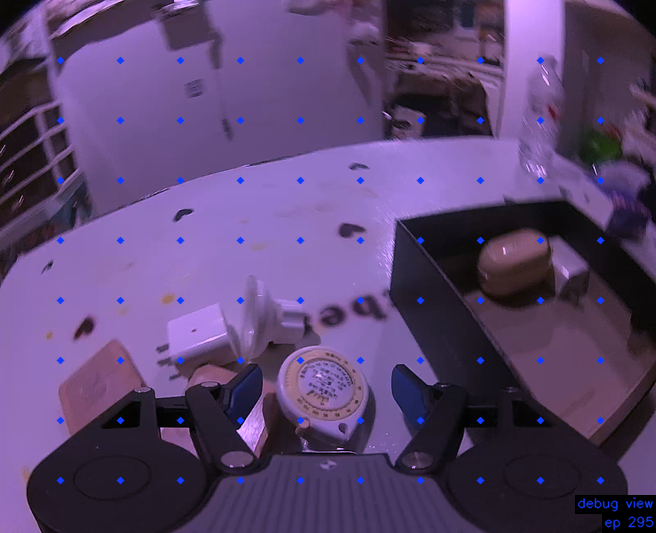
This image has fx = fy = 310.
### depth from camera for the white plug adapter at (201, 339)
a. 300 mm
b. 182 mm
b

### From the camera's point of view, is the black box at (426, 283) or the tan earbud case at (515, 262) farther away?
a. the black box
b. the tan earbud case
b

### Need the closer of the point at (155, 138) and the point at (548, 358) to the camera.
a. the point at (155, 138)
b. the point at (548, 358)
b

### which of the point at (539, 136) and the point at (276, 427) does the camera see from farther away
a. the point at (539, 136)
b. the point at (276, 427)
a

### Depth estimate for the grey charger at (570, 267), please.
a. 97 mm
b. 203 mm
b

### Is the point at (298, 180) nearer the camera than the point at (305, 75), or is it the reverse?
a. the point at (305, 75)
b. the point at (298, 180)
b

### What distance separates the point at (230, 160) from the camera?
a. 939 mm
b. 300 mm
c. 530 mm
a

